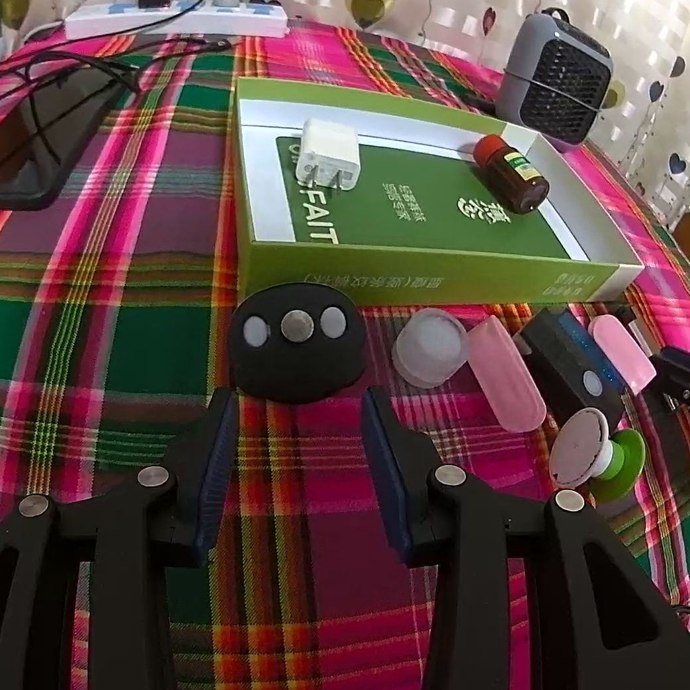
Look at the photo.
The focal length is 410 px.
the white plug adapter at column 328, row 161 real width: 1.3 inches
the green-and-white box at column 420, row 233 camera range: 8.1 inches
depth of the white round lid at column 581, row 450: 4.6 inches
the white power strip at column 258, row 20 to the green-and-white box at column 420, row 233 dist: 13.0 inches
